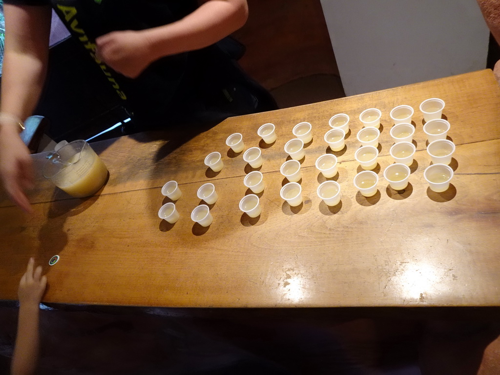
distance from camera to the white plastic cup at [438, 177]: 34.4 in
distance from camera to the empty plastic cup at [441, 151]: 35.6 in
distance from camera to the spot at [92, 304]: 37.6 in
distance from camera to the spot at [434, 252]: 30.7 in
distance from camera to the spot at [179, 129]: 49.7 in
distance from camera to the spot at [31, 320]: 40.1 in
